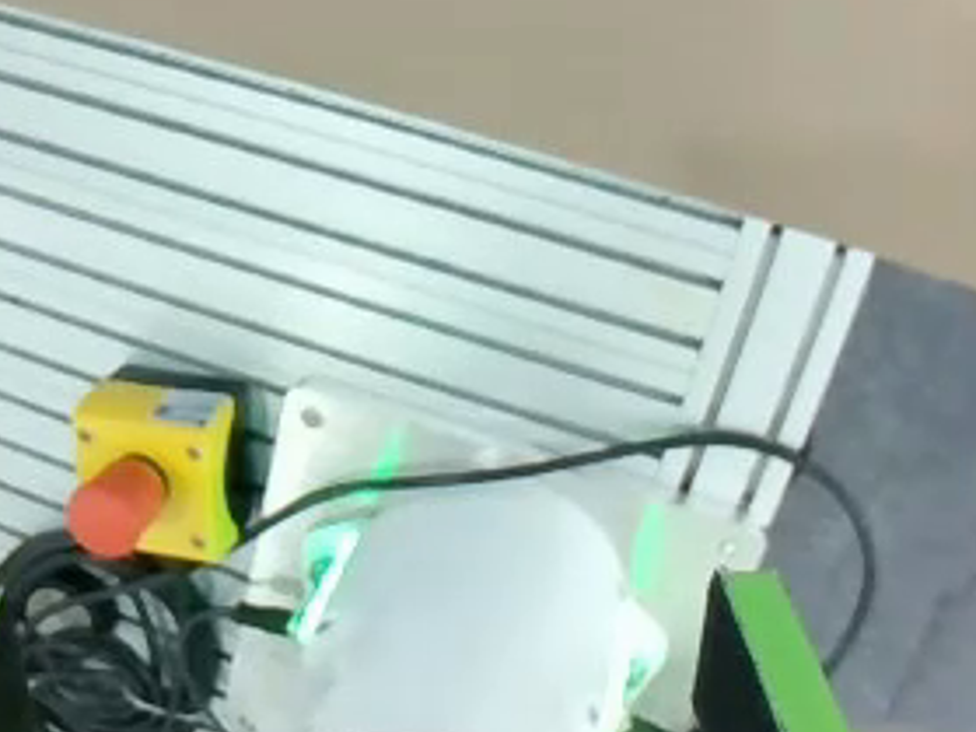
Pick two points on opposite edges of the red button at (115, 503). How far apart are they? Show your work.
Real size ≈ 4.8 cm
Edges: (88, 547), (143, 461)
Size in the image = √((143 - 88)² + (547 - 461)²) = 102 px
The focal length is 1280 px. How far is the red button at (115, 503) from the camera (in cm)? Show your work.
Distance = focal length · real size / size in the image = 1280 · 4.8 / 102 = 60.2 cm
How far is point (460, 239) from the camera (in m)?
0.576
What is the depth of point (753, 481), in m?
0.574
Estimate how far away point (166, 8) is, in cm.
43.2
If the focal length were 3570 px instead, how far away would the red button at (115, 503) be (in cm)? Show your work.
Distance = focal length · real size / size in the image = 3570 · 4.8 / 102 = 168.0 cm
